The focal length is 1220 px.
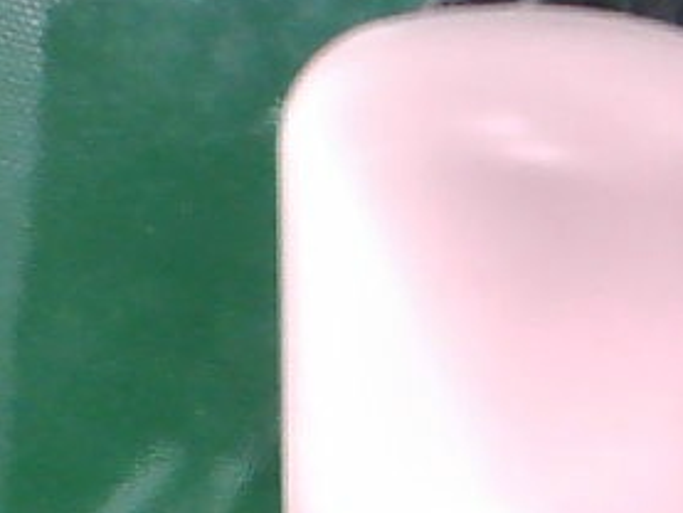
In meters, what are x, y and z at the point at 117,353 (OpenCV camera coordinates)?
(-0.031, 0.014, 0.178)

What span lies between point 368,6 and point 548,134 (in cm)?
7.1

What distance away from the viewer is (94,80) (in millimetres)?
165

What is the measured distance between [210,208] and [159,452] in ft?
0.127

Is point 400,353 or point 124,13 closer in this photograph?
point 400,353

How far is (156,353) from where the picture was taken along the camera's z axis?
177mm

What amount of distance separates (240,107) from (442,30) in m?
0.071

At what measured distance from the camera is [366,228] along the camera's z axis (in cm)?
9.1

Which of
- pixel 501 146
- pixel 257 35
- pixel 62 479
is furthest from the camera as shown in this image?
pixel 62 479

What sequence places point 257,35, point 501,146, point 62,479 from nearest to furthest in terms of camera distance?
1. point 501,146
2. point 257,35
3. point 62,479

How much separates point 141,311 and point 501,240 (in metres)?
0.097

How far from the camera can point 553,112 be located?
0.286 feet

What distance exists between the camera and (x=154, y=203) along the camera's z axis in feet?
0.556

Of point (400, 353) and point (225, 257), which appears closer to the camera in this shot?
point (400, 353)

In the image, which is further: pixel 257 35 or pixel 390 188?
pixel 257 35

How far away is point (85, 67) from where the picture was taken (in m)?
0.165

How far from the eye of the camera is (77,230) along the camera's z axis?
0.173 m

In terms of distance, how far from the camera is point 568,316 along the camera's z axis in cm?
8.7

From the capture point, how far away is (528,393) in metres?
0.089

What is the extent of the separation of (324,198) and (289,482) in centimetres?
2.6

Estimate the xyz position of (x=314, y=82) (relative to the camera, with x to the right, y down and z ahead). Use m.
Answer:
(-0.002, -0.013, 0.097)

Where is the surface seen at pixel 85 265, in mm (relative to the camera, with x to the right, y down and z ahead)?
(-35, 1, 175)

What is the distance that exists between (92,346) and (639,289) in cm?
10.8
